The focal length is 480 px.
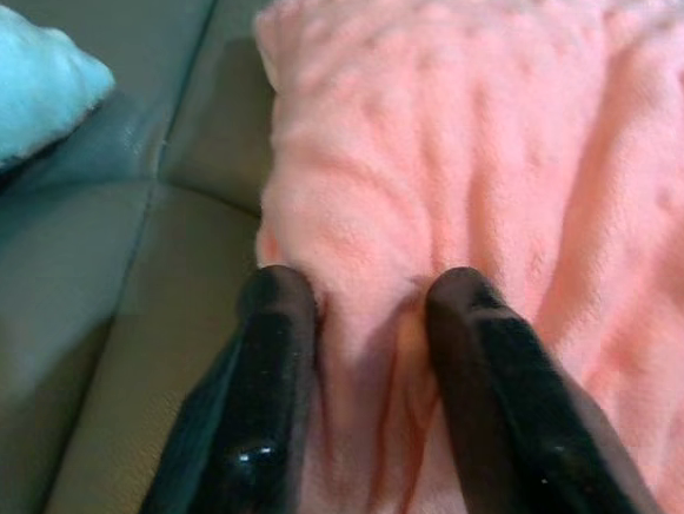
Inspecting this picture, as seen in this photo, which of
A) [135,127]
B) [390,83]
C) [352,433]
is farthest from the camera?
[135,127]

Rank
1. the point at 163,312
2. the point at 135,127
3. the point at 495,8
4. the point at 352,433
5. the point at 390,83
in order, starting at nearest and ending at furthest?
the point at 352,433 < the point at 390,83 < the point at 495,8 < the point at 163,312 < the point at 135,127

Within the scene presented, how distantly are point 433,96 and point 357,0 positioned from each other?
0.069m

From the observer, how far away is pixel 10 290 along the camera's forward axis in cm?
16.6

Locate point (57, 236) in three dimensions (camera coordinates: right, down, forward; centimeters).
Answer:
(-10.8, -0.8, 18.0)

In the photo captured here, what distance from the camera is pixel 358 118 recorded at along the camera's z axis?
0.380ft

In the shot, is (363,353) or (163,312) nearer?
(363,353)

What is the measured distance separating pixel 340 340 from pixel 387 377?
1.2 centimetres

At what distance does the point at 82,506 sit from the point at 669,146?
192 mm

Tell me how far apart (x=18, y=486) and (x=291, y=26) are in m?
0.183

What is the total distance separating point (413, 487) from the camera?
0.305 ft

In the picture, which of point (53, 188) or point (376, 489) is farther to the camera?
point (53, 188)

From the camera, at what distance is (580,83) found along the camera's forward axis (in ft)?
0.423

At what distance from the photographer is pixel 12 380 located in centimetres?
15.4

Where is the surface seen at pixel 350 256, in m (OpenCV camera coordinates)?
(0.002, 0.000, 0.097)

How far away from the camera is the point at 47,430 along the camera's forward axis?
5.95 inches

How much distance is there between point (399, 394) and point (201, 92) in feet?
0.618

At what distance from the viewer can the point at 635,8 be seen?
0.514ft

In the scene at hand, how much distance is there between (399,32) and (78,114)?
0.136 m

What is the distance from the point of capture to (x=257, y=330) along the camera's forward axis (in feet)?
0.238

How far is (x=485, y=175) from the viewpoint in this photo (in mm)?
111

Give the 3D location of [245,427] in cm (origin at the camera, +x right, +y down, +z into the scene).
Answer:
(-1.2, 2.1, 5.8)
